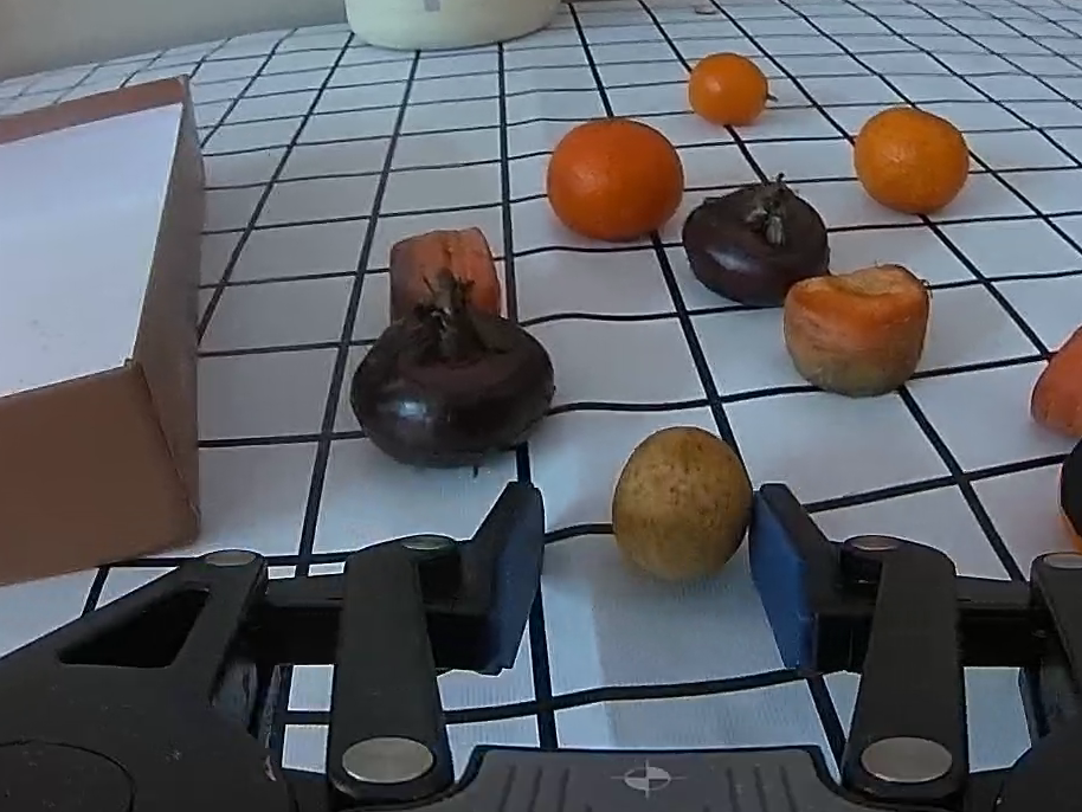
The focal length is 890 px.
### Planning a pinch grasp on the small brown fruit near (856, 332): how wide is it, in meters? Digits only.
0.035

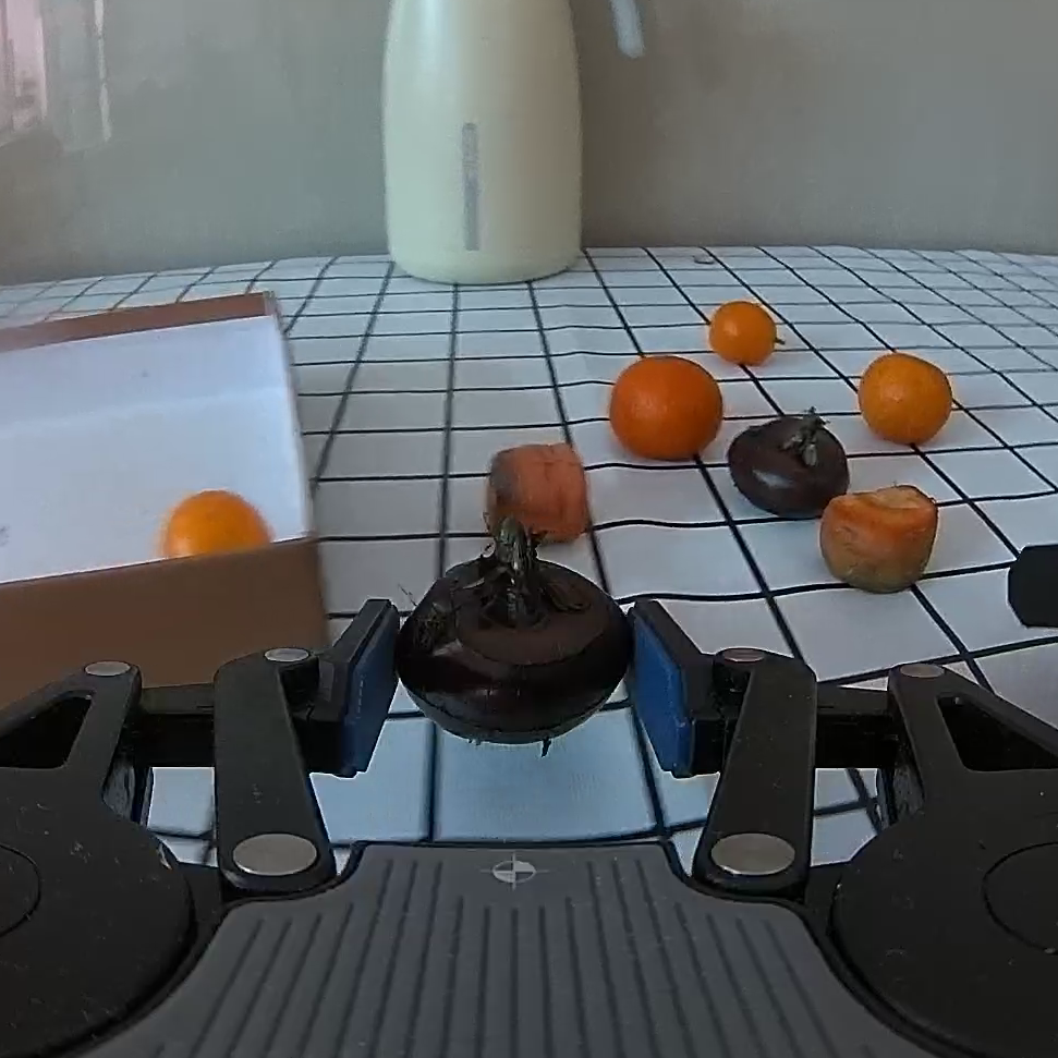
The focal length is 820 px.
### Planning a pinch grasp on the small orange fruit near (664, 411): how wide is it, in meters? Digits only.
0.041

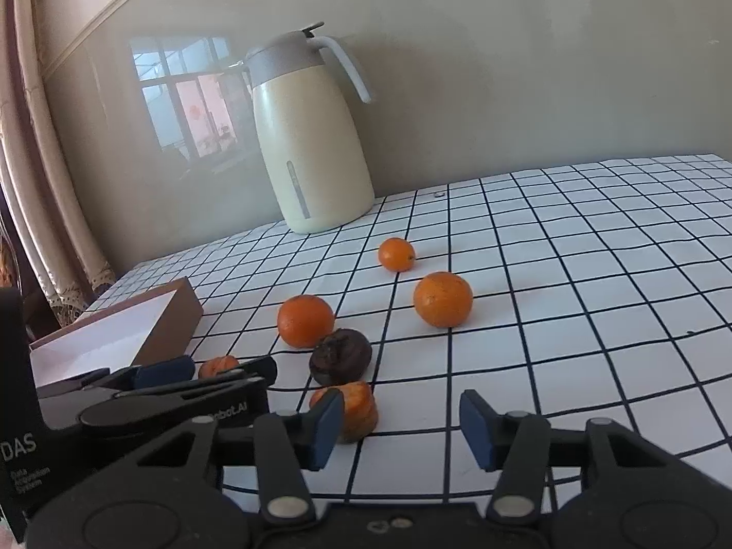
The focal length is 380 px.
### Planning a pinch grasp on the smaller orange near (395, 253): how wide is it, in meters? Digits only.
0.034

